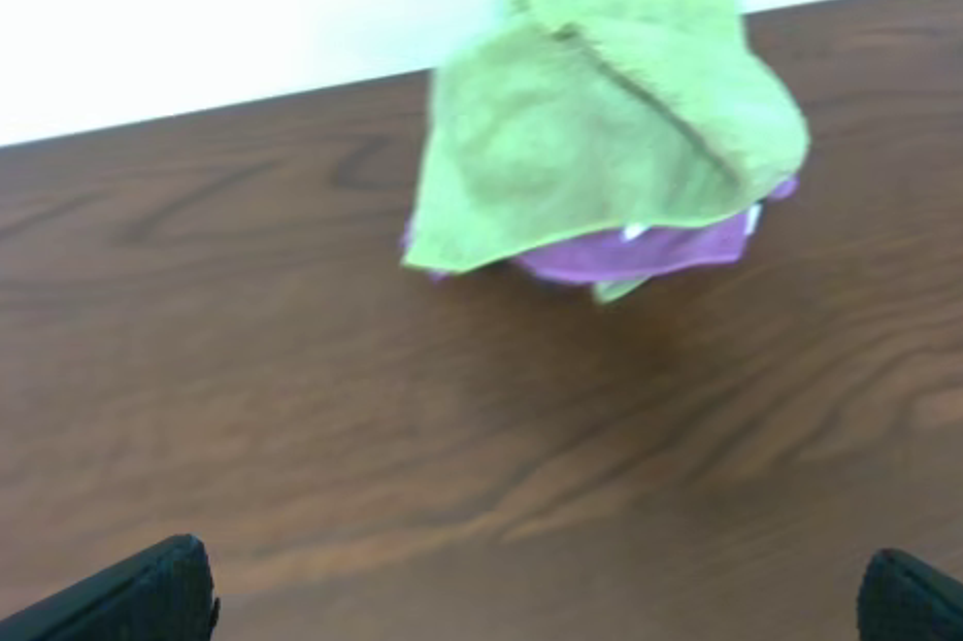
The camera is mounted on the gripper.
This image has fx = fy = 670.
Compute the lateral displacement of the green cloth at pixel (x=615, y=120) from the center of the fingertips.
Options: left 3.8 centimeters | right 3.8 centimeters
right 3.8 centimeters

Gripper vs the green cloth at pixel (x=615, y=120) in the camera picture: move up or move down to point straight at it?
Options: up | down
up

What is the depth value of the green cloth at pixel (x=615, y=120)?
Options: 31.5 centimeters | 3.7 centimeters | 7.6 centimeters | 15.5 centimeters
31.5 centimeters

